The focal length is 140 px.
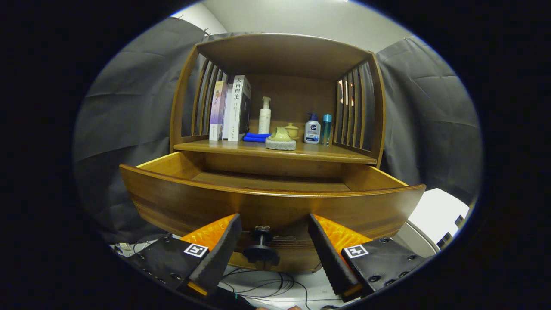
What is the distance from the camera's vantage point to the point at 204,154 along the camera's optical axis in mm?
431

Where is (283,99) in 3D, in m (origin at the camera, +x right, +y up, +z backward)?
(0.018, 0.324, -0.593)

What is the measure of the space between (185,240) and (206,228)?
0.03 meters

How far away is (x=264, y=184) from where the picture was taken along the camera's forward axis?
15.07 inches

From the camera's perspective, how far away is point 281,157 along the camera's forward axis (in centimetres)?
29.8

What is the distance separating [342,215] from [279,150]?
21.1 centimetres

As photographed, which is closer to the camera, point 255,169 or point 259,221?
point 259,221

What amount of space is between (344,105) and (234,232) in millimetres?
605

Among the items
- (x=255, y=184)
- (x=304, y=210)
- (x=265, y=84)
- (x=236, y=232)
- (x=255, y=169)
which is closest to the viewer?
(x=236, y=232)

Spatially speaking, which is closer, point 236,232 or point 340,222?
point 236,232

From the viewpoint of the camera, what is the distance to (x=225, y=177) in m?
0.40

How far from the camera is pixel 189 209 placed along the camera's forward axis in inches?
5.46

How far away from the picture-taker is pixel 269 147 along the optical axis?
0.33 metres

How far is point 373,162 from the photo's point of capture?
298mm

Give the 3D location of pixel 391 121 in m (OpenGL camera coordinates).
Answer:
(0.899, 0.360, -0.825)

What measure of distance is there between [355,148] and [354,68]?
0.36 metres

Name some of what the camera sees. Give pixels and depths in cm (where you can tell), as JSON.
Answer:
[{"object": "countertop", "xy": [335, 153]}, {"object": "teal tube", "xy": [327, 128], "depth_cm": 53.2}, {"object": "small lidded jar", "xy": [292, 130], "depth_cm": 53.2}, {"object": "blue cloth", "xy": [256, 137], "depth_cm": 47.0}, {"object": "drawer", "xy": [271, 207], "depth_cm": 13.7}, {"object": "white pump bottle", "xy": [264, 116], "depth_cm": 51.0}]

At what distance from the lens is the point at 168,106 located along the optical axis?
25.08 inches
